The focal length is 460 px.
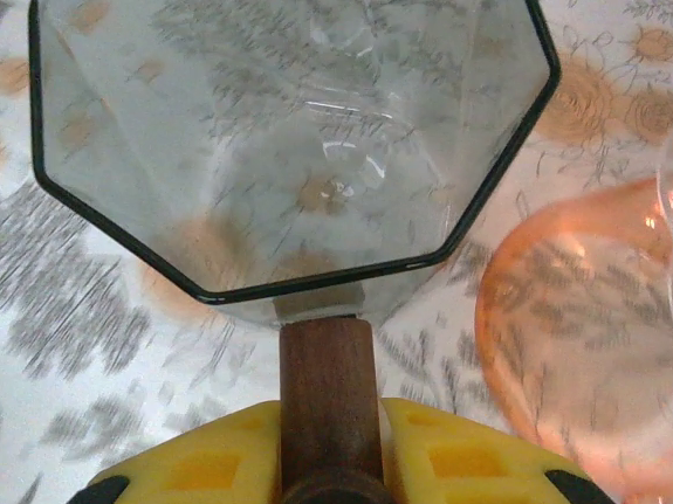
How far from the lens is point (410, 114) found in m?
0.20

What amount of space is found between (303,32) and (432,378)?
156 mm

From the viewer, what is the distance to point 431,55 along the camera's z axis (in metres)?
0.20

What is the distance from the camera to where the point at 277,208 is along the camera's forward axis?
0.18m

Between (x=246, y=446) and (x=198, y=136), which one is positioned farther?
(x=198, y=136)

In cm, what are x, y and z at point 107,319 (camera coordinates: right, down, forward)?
(-8.4, 2.5, 16.4)

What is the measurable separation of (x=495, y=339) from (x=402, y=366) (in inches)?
1.40

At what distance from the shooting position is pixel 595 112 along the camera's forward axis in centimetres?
20.1

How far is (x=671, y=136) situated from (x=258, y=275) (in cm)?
18.8

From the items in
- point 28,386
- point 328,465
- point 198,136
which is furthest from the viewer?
point 198,136

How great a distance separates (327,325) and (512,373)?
0.11 meters

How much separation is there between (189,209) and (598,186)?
168mm

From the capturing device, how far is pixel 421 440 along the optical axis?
7.3cm

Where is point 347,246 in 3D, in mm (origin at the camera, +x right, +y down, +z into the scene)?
(4, -2, 178)

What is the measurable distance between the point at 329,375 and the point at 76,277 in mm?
133

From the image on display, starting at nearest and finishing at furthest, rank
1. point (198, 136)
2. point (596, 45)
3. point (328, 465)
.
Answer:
point (328, 465)
point (198, 136)
point (596, 45)

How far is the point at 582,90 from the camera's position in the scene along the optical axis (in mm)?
204

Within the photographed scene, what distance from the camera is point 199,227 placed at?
17.6 cm

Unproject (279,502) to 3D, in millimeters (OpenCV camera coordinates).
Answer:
(-9, 37, 68)

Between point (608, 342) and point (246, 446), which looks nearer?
point (246, 446)

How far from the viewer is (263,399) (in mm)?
161

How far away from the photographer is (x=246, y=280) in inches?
6.75

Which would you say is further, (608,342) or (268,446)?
(608,342)
